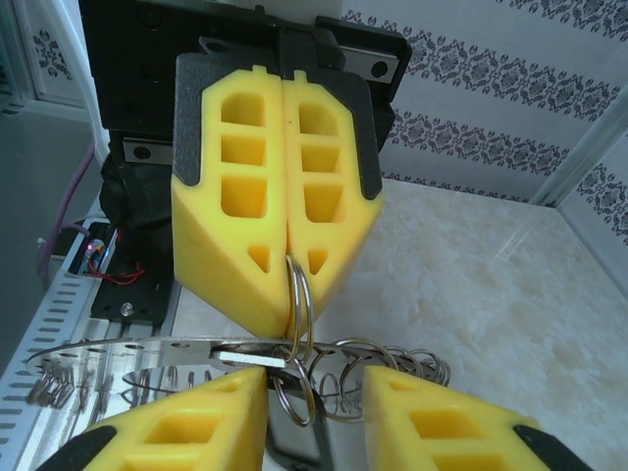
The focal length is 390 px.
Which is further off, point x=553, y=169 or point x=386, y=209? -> point x=553, y=169
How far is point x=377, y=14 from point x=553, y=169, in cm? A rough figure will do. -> 52
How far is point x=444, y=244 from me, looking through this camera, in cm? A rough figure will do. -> 62
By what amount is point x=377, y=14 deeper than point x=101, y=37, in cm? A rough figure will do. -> 48
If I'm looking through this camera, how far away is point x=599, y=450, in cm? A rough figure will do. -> 42
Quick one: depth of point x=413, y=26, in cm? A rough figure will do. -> 60
